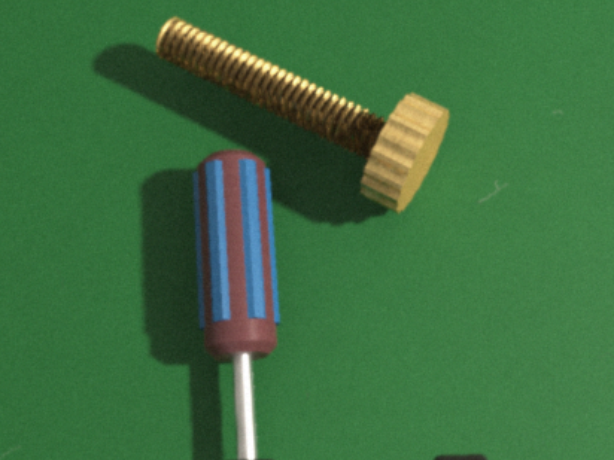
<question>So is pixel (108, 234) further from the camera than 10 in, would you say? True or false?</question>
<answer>True</answer>
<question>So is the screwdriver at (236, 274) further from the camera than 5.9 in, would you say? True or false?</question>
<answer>True</answer>
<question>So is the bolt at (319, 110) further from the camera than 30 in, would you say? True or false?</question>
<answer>False</answer>
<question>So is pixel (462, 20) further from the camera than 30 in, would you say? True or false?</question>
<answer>False</answer>
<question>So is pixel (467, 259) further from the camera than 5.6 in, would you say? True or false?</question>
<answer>True</answer>
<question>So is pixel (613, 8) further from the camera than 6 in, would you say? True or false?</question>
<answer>True</answer>
